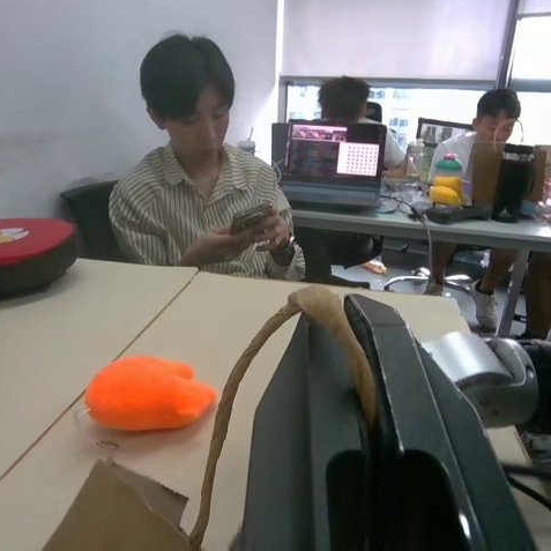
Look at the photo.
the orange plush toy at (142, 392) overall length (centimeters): 11.3
